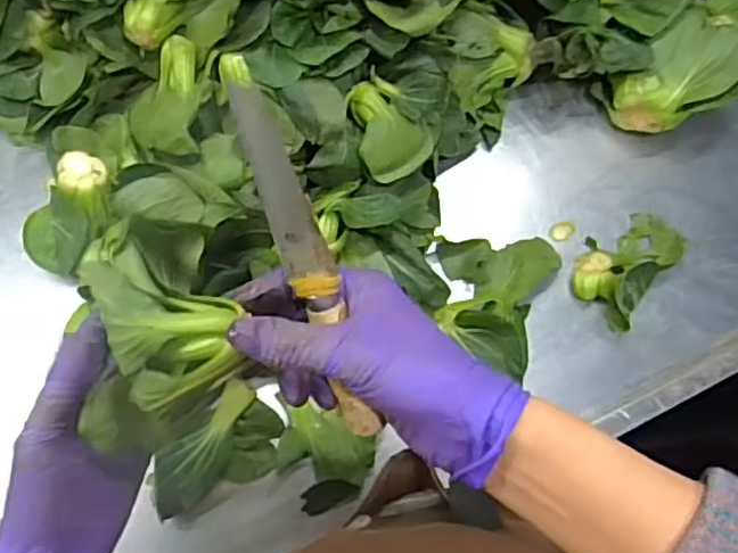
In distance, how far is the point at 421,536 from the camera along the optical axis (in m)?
0.36

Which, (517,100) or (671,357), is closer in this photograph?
(671,357)

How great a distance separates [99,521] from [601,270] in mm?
445

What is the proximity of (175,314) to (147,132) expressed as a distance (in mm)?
271

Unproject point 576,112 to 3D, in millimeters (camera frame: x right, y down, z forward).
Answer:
(196, -156, 688)

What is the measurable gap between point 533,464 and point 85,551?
0.790ft

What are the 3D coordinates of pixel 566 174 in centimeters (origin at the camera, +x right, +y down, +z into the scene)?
(18.1, -9.5, 67.1)

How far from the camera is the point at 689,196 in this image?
26.77 inches

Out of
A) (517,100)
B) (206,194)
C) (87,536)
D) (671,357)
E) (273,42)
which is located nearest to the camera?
(87,536)

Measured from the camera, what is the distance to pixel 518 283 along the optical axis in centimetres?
61.0

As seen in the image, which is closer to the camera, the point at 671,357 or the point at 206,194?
the point at 206,194

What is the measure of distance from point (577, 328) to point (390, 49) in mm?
286

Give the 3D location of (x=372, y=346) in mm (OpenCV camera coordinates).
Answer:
(1, 33, 338)

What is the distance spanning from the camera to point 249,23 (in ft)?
1.77

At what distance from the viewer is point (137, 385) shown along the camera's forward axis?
13.99 inches

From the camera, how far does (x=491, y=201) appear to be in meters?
0.65

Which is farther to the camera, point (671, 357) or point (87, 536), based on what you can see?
point (671, 357)

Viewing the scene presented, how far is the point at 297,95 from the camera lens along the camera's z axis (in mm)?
546

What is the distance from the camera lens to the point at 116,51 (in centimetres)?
57.0

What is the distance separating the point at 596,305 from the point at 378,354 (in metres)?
0.35

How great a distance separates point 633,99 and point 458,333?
0.862 feet

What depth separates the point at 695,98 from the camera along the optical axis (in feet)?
2.10

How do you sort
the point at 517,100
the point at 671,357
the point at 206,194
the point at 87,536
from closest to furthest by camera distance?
the point at 87,536, the point at 206,194, the point at 671,357, the point at 517,100
